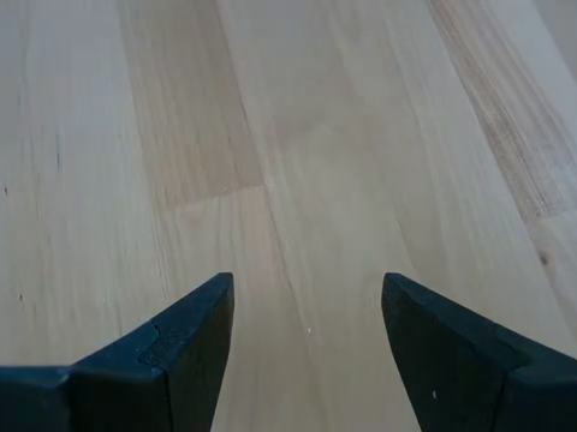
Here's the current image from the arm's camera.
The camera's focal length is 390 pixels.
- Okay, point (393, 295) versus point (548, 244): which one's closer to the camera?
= point (393, 295)
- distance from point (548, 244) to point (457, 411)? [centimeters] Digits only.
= 11.1
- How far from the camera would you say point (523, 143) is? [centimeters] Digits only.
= 16.5
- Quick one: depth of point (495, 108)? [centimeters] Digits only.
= 16.9
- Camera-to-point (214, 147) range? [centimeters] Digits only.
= 16.3
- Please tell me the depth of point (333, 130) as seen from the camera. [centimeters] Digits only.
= 16.6
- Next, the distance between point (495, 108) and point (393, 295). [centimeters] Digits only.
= 11.5
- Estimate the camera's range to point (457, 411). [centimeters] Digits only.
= 7.1
